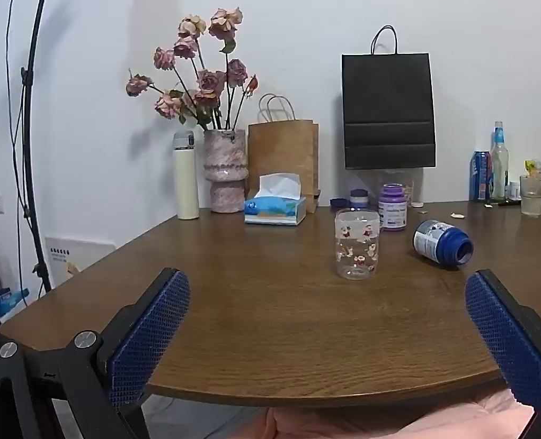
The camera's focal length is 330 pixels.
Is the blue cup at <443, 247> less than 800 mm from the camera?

Yes

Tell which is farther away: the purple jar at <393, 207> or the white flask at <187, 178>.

The white flask

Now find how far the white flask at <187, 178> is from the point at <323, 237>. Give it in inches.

Around 15.9 in

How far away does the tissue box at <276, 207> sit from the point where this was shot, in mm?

Around 766 mm

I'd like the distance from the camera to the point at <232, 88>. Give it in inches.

Around 31.6 in

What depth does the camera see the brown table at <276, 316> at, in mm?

Around 371 mm

